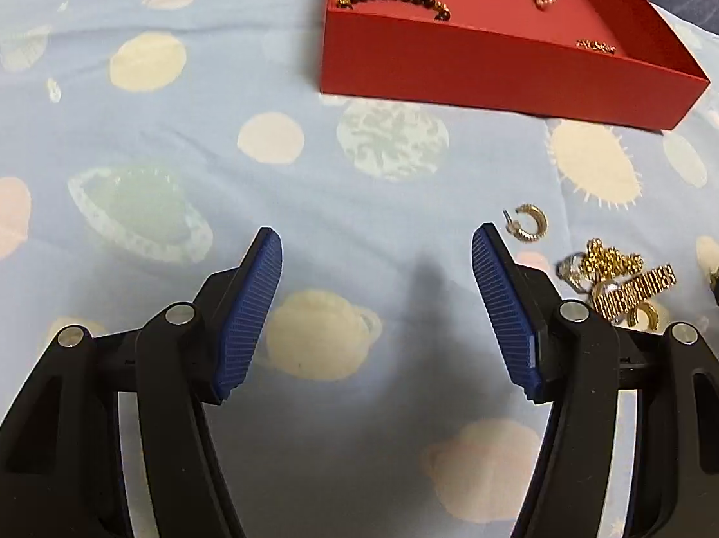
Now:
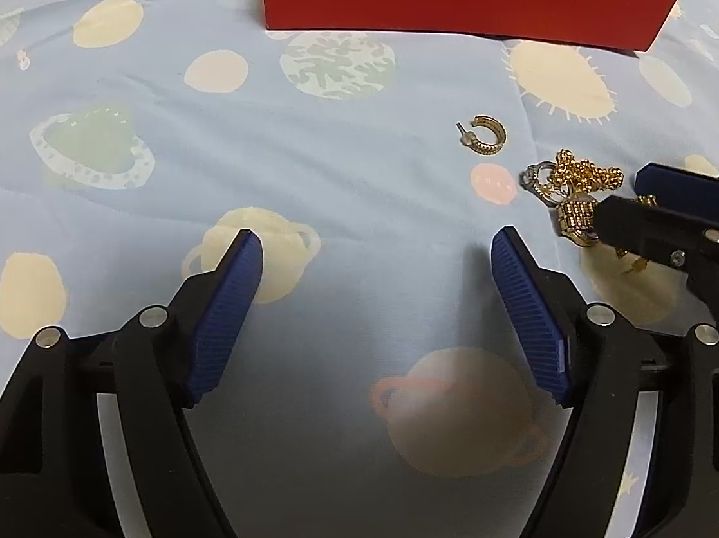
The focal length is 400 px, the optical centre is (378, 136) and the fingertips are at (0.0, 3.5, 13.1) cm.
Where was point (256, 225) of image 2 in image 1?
[320, 307]
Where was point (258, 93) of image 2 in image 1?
[315, 167]
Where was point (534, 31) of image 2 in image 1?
[574, 111]
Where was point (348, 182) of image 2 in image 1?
[406, 268]
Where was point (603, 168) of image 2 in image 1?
[625, 255]
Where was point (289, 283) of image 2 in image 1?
[352, 362]
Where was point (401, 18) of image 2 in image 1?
[453, 93]
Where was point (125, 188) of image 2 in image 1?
[182, 261]
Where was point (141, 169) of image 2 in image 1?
[199, 242]
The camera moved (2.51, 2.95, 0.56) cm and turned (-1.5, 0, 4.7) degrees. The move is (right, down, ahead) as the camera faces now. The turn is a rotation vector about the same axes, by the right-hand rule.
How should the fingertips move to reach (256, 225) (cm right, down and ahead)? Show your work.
Same point in image 1: (320, 307)
Lens distortion: small
Corrected for the turn = (320, 307) rotated by (1.5, 0, -4.7) degrees = (334, 299)
Parallax in x = 334 - 256 = 78 px
Pixels from centre = 334 - 378 = -44 px
Depth = (focal length * move right - pixels from centre * move ahead) / parallax = (400 * 2.51 - (-44) * 0.56) / 78 = (1004 - (-24.64)) / 78 = 1028.64 / 78 = 13.2 cm
Right of the camera: about -4.2 cm
Down from the camera: about 3.1 cm
From the fingertips = (right, down, depth) - fingertips = (-4.2, 3.1, 13.2) - (0.0, 3.5, 13.1) = (-4.2, -0.4, 0.1) cm
Between the fingers? maybe
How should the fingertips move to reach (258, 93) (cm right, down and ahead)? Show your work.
Same point in image 1: (315, 167)
Lens distortion: small
Corrected for the turn = (315, 167) rotated by (1.5, 0, -4.7) degrees = (317, 162)
Parallax in y = 162 - 93 = 69 px
Pixels from centre = 162 - 136 = 26 px
Depth = (focal length * move down - pixels from centre * move ahead) / parallax = (400 * 2.95 - 26 * 0.56) / 69 = (1180 - 14.56) / 69 = 1165.44 / 69 = 16.9 cm
Right of the camera: about -5.3 cm
Down from the camera: about -1.9 cm
From the fingertips = (right, down, depth) - fingertips = (-5.3, -1.9, 16.9) - (0.0, 3.5, 13.1) = (-5.3, -5.4, 3.8) cm
Between the fingers? no
